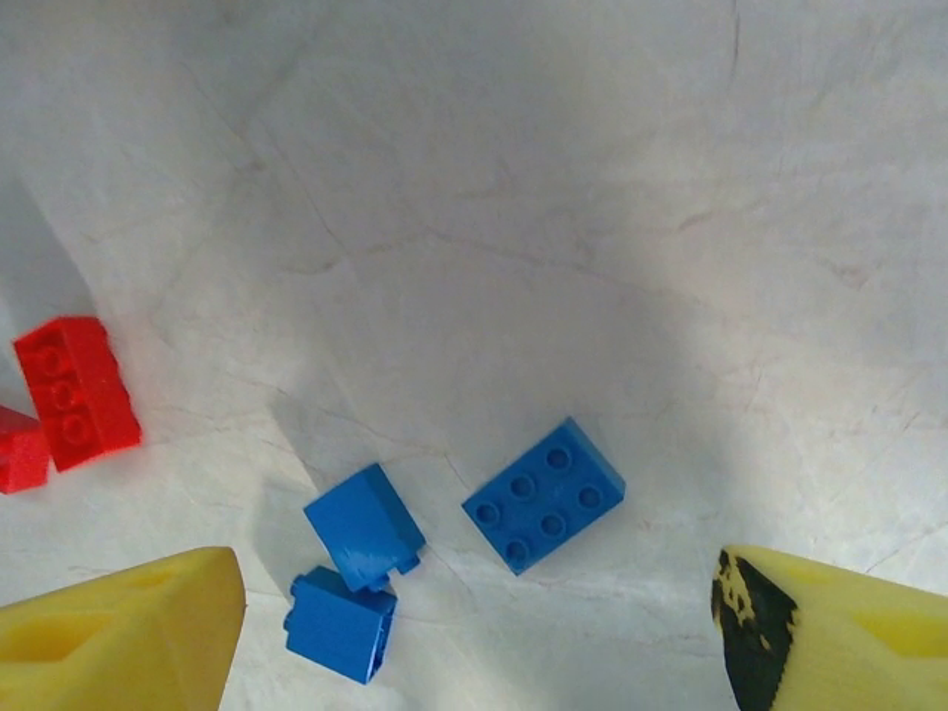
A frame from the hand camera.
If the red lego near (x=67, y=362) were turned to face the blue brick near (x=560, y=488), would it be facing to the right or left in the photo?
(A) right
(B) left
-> (A) right
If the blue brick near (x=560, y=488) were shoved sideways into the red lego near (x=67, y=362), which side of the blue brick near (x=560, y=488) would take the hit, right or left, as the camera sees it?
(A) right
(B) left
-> (B) left
